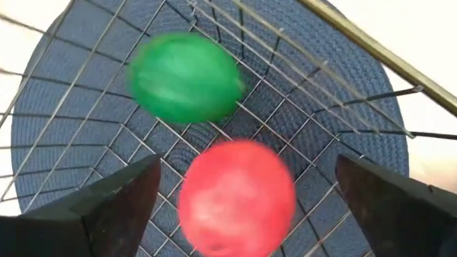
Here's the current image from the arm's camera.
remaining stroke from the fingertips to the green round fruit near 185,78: 2 inches
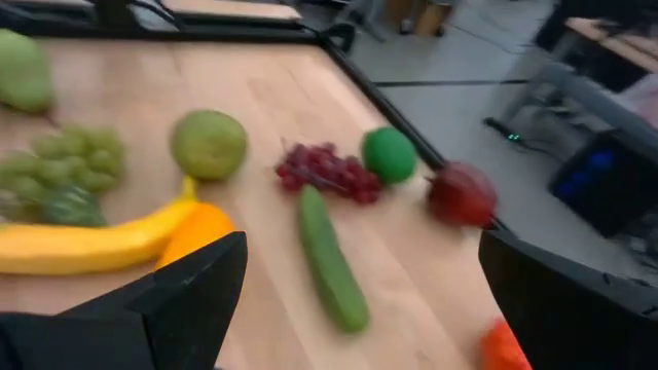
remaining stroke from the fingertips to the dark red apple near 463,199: 11 inches
